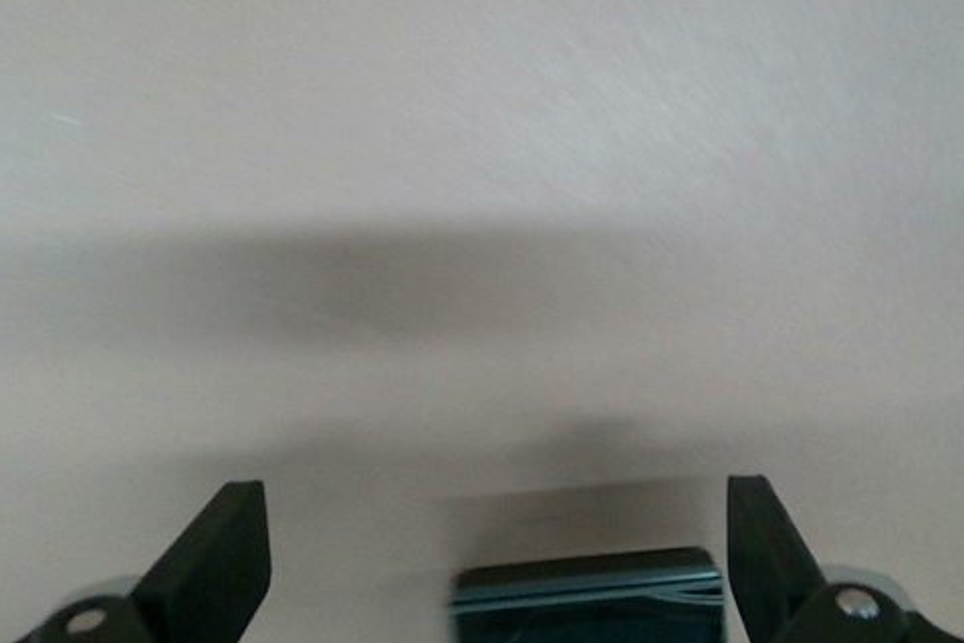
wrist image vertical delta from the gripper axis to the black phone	down 4.3 centimetres
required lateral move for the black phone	right
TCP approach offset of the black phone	1.9 centimetres
